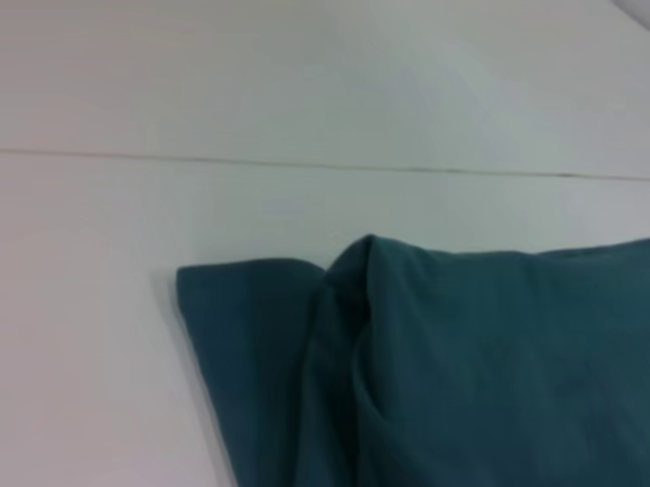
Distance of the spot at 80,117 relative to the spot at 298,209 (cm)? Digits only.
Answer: 12.3
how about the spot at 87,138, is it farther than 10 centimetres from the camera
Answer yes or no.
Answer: Yes.
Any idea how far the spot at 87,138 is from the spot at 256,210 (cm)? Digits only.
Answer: 9.2
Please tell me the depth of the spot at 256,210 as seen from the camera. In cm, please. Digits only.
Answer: 32.1
